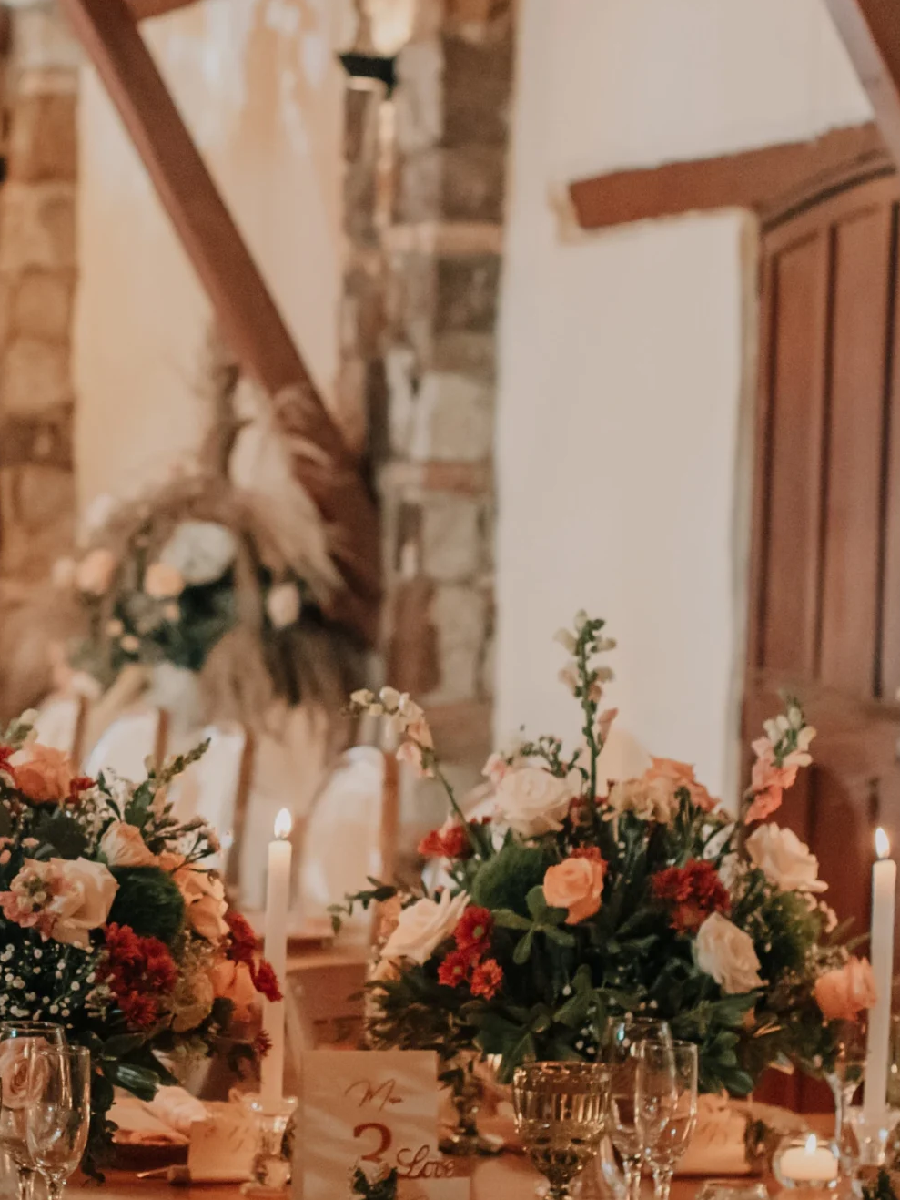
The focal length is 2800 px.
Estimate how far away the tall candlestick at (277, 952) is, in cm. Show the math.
Opposite edges: (281, 809), (270, 1098)
Real size ≈ 27.4 cm
Apparent size = √((281 - 270)² + (1098 - 809)²) = 289 px
Depth = focal length × real size / apparent size = 2800 × 27.4 / 289 = 265.5 cm
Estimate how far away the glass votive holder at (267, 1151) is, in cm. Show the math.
Opposite edges: (268, 1095), (268, 1195)
Real size ≈ 9.8 cm
Apparent size = 1195 - 1095 = 100 px
Depth = focal length × real size / apparent size = 2800 × 9.8 / 100 = 274.4 cm
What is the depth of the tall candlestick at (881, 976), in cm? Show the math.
Opposite edges: (888, 836), (867, 1165)
Real size ≈ 30.4 cm
Apparent size = √((888 - 867)² + (1165 - 836)²) = 330 px
Depth = focal length × real size / apparent size = 2800 × 30.4 / 330 = 257.9 cm
